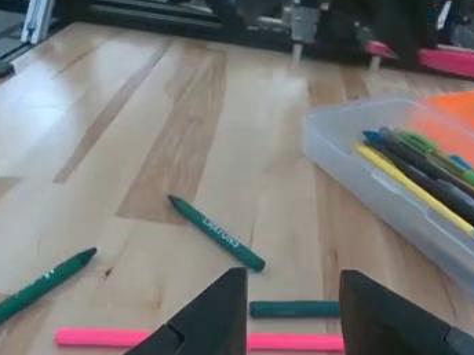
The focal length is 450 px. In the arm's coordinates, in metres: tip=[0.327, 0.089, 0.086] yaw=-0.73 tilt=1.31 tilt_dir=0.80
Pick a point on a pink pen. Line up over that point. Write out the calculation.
Pink pen: at (90, 337)
Going straight down, the gripper lands: below the image
Gap right in the image: about -0.071 m
Gap up in the image: about 0.056 m
Image right, in the arm's axes = (cos(yaw), sin(yaw)) = (cos(-0.73), sin(-0.73)) = (0.745, -0.667)
Image up, in the arm's axes = (-sin(yaw), cos(yaw)) = (0.667, 0.745)
Move = gap right * image right + gap up * image up = -0.071 * (0.745, -0.667) + 0.056 * (0.667, 0.745) = (-0.016, 0.089) m
New position = tip + move = (0.327, 0.089) + (-0.016, 0.089) = (0.311, 0.178) m
Length of the move = sqrt((-0.016)^2 + 0.089^2) = 0.090 m
Lined up to begin with (within 0.02 m)? 0.090 >= 0.02, so no
